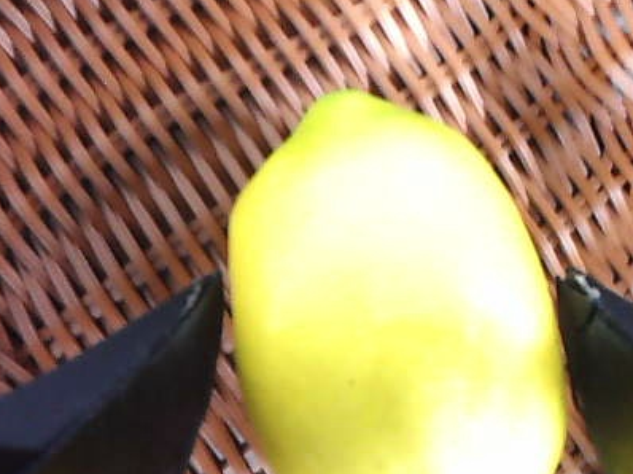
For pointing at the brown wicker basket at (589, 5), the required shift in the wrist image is up.
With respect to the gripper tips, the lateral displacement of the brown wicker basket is 4.1 centimeters right.
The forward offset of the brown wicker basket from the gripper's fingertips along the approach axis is 3.8 centimeters.
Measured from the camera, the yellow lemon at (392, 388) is 10.8 centimeters away.
